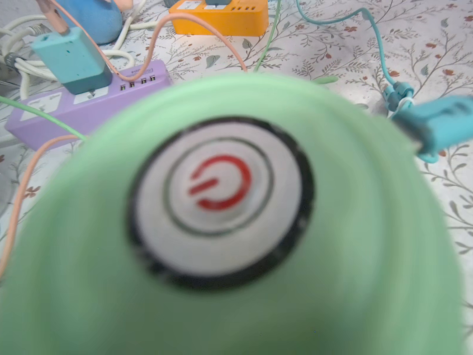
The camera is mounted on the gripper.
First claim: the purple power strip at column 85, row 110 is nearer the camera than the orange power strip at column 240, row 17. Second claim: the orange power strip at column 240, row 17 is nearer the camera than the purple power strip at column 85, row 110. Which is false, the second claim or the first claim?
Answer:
the second claim
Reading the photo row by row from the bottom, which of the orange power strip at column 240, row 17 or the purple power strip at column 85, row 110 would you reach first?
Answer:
the purple power strip
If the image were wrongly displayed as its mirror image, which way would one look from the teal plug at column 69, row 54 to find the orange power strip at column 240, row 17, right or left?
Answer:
left
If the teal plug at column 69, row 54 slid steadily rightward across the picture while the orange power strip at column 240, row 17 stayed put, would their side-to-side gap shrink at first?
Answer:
yes
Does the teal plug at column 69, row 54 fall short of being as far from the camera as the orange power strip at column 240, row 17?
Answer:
yes
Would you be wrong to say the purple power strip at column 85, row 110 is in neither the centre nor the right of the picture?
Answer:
no
